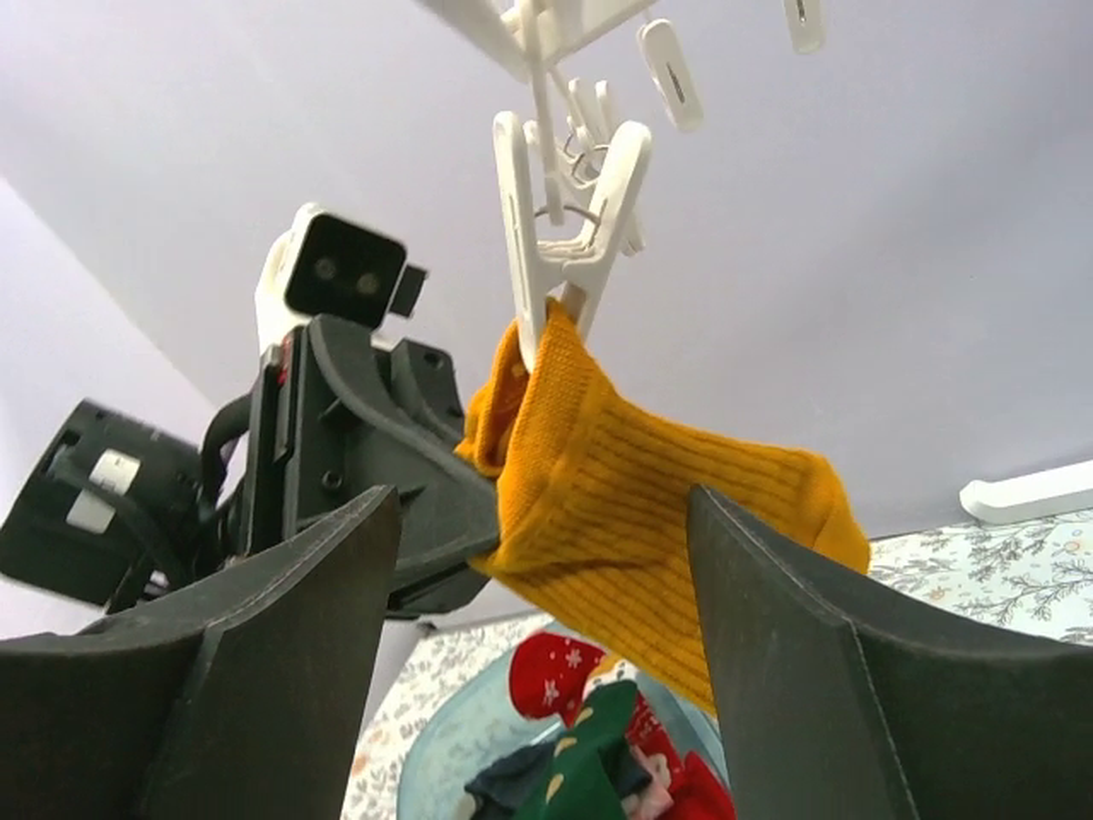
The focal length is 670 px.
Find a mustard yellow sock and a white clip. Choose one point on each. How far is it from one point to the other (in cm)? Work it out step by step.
Mustard yellow sock: pixel (598, 474), depth ≈ 14.7 cm
White clip: pixel (574, 265), depth ≈ 14.0 cm
Gap in the image plane ≈ 4.4 cm
Depth gap = 14.7 − 14.0 = 0.7 cm
Distance = √(gap in the image plane² + depth gap²) = √(4.4² + 0.7²) = 4.5 cm
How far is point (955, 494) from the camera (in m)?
0.563
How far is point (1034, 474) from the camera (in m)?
0.531
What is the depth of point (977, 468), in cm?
54.7
